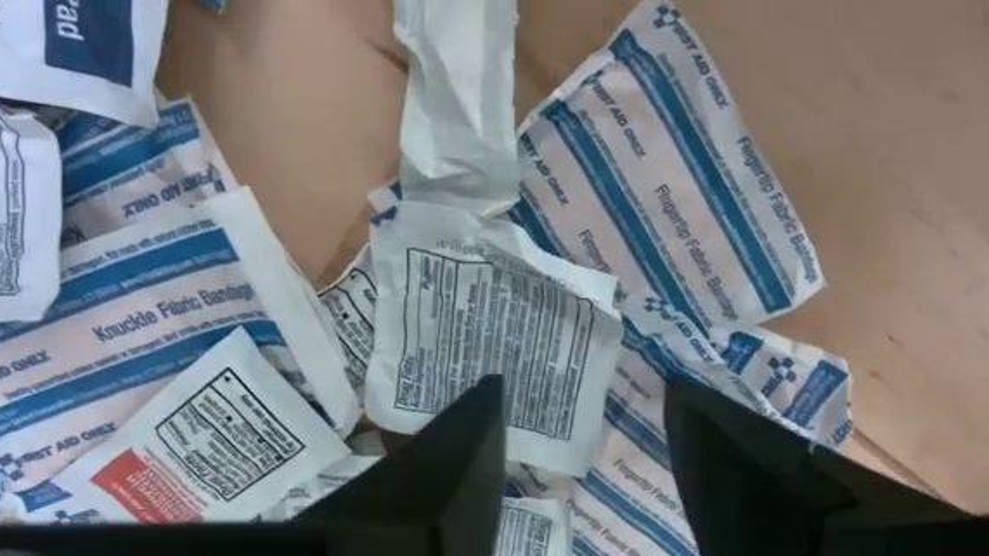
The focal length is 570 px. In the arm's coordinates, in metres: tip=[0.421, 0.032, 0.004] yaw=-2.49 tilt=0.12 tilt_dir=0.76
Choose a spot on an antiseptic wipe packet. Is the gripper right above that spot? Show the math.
Antiseptic wipe packet: at (491, 309)
Going straight down, the gripper lands at: (602, 401)
Gap right in the picture ≈ -0.021 m
Gap up in the picture ≈ 0.019 m
Picture right, in the arm's axes = (cos(yaw), sin(yaw)) = (cos(-2.49), sin(-2.49)) = (-0.795, -0.606)
Picture up, in the arm's axes = (-sin(yaw), cos(yaw)) = (0.606, -0.795)
Move = gap right × picture right + gap up × picture up = -0.021 × (-0.795, -0.606) + 0.019 × (0.606, -0.795) = (0.028, -0.002) m
Target = tip + move = (0.421, 0.032) + (0.028, -0.002) = (0.449, 0.030) m
Length of the move = √(0.028² + (-0.002)²) = 0.028 m
Lined up (within 0.02 m)? 0.028 ≥ 0.02, so no
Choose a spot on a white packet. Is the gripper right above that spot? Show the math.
White packet: at (25, 148)
Going straight down, the gripper lands at: (602, 401)
Gap right in the picture ≈ -0.098 m
Gap up in the picture ≈ 0.048 m
Picture right, in the arm's axes = (cos(yaw), sin(yaw)) = (cos(-2.49), sin(-2.49)) = (-0.795, -0.606)
Picture up, in the arm's axes = (-sin(yaw), cos(yaw)) = (0.606, -0.795)
Move = gap right × picture right + gap up × picture up = -0.098 × (-0.795, -0.606) + 0.048 × (0.606, -0.795) = (0.107, 0.021) m
Target = tip + move = (0.421, 0.032) + (0.107, 0.021) = (0.528, 0.053) m
Length of the move = √(0.107² + 0.021²) = 0.109 m
Lined up (within 0.02 m)? 0.109 ≥ 0.02, so no
